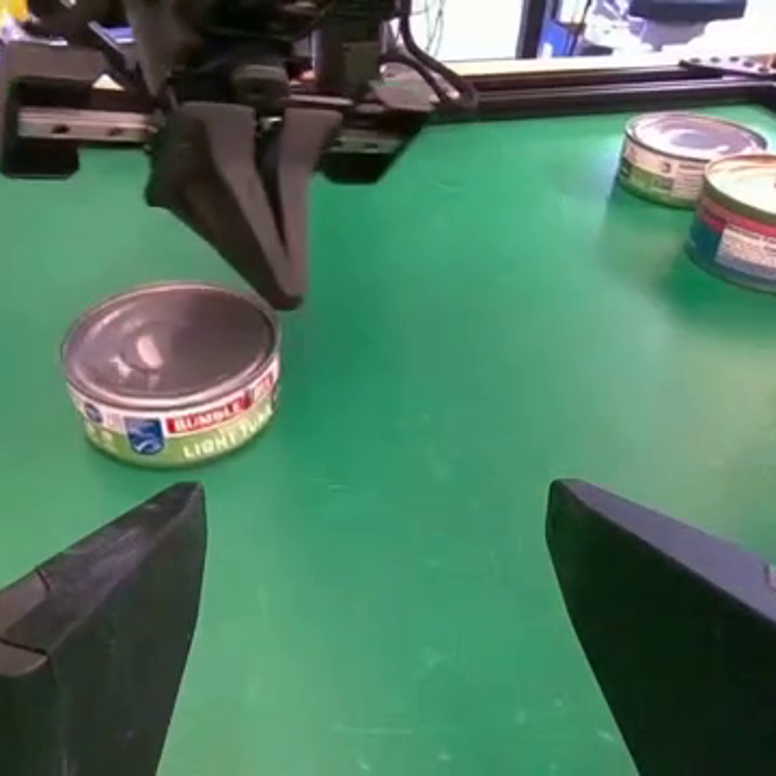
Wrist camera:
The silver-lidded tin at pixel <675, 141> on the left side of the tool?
no

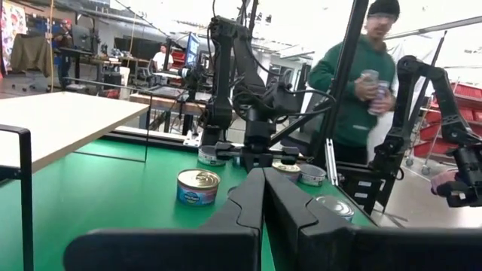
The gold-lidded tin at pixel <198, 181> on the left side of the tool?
yes

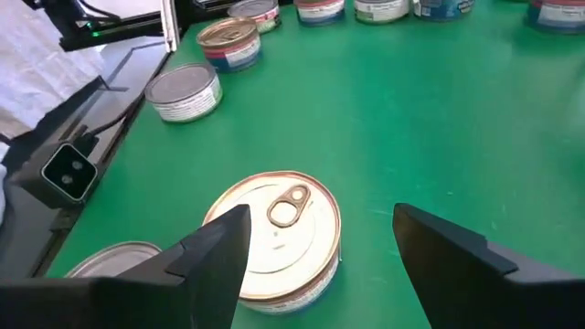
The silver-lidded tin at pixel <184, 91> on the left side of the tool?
yes

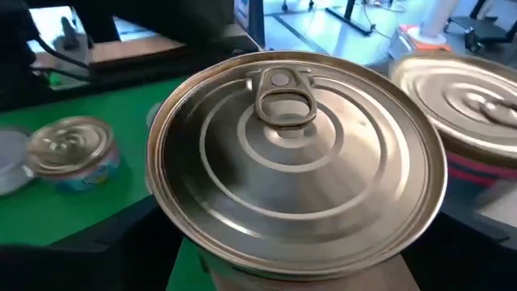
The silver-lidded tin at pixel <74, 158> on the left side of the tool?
yes

